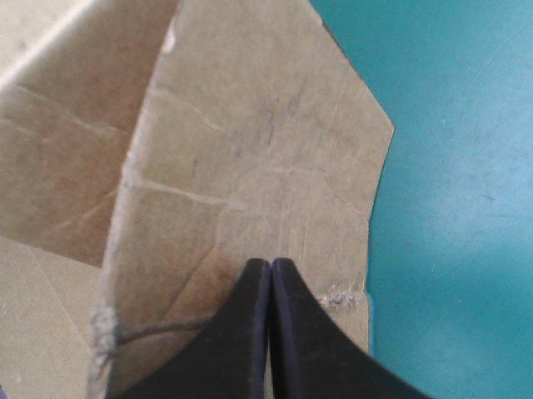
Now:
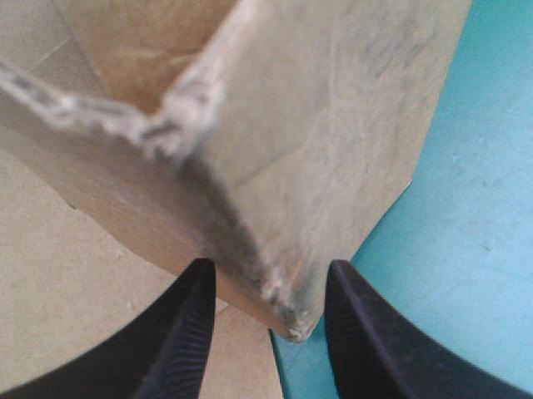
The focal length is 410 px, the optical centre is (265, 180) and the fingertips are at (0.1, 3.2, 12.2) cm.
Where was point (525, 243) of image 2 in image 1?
[526, 185]
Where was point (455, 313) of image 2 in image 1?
[476, 263]
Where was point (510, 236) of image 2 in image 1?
[510, 182]
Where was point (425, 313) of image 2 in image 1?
[448, 268]
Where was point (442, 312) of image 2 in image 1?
[463, 263]
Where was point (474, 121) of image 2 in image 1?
[455, 82]
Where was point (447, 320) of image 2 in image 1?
[470, 270]
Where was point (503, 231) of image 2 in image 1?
[503, 179]
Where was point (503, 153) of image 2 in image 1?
[489, 106]
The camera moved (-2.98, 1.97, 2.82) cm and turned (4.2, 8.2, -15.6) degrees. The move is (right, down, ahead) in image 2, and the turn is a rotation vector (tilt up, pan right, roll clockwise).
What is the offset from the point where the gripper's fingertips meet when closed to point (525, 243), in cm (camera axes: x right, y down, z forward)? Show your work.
Match in image 1: (526, 185)
Lens distortion: small
Without the rotation = (526, 185) rotated by (-4.2, -8.2, 15.6) degrees = (439, 271)
Disparity in x = 439 − 525 = -86 px
Pixels from centre = 439 − 265 = 174 px
Depth = (focal length × move right − pixels from centre × move ahead) / disparity = (410 × (-2.98) − 174 × 2.82) / (-86) = (-1221.8 − 490.68) / (-86) = -1712.48 / (-86) = 19.9 cm
Right of the camera ≈ 12.4 cm
Down from the camera ≈ 3.0 cm
From the fingertips = (right, down, depth) − fingertips = (12.4, 3.0, 19.9) − (0.1, 3.2, 12.2) = (12.3, -0.2, 7.7) cm
Between the fingers? no
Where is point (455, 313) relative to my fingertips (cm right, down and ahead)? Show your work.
Match in image 1: (476, 263)
Lens distortion: small
Without the rotation = (476, 263) rotated by (-4.2, -8.2, 15.6) degrees = (378, 333)
Disparity in x = 378 − 455 = -77 px
Pixels from centre = 378 − 265 = 113 px
Depth = (focal length × move right − pixels from centre × move ahead) / disparity = (410 × (-2.98) − 113 × 2.82) / (-77) = (-1221.8 − 318.66) / (-77) = -1540.46 / (-77) = 20.0 cm
Right of the camera = (x − centre x) × depth / focal length = (455 − 265) × 20.0 / 410 = 9.3 cm
Down from the camera = (y − centre y) × depth / focal length = (313 − 180) × 20.0 / 410 = 6.5 cm
From the fingertips = (right, down, depth) − fingertips = (9.3, 6.5, 20.0) − (0.1, 3.2, 12.2) = (9.2, 3.3, 7.8) cm
Between the fingers? no
